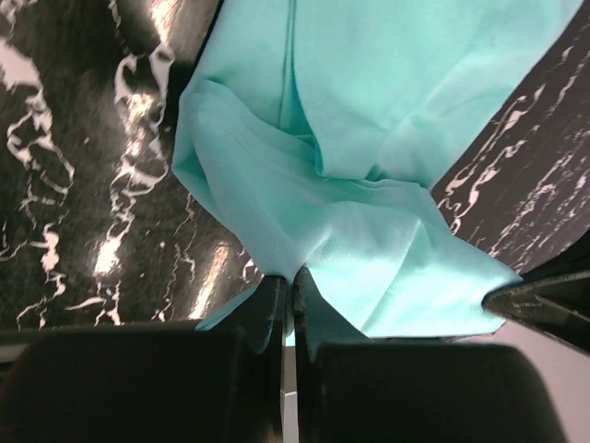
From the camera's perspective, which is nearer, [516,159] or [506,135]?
[506,135]

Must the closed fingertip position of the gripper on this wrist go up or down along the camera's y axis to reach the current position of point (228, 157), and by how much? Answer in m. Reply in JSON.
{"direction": "up", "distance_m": 0.050}

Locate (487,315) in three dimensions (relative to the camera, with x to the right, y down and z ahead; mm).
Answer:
(140, 66, 261)

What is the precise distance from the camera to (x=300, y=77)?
20.5cm

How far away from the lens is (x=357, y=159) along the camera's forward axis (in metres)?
0.25

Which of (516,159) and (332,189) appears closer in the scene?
(332,189)

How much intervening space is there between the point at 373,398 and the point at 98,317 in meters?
0.28

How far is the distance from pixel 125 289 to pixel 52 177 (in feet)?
0.32

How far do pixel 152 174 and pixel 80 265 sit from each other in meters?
0.08

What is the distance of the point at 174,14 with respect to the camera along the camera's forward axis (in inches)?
6.45

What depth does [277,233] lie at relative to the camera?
0.14 meters

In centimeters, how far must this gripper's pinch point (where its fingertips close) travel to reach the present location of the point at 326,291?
2.7

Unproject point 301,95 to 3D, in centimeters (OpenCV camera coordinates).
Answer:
(0.3, -7.6, 21.0)

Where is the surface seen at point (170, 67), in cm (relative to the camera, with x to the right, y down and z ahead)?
(-6.3, -7.8, 17.7)

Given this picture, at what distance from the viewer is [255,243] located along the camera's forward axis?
0.14 m

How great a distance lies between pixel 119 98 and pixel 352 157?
0.14m

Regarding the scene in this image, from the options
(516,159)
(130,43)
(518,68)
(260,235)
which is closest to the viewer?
(260,235)

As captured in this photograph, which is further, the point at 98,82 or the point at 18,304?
the point at 18,304

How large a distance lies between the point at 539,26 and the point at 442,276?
7.62 inches

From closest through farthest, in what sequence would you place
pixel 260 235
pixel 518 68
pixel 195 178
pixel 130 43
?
pixel 260 235 < pixel 130 43 < pixel 195 178 < pixel 518 68

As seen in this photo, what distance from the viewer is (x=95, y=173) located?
194 millimetres

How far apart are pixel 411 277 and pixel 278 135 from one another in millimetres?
113

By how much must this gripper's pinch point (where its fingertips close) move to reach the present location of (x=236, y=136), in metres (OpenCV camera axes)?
(-0.029, -0.065, 0.034)

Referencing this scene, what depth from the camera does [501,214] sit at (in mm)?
439

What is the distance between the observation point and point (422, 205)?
0.27m

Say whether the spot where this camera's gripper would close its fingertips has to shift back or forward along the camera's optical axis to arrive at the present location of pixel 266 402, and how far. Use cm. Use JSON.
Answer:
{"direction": "back", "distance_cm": 9.0}

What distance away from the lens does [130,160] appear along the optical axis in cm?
19.8
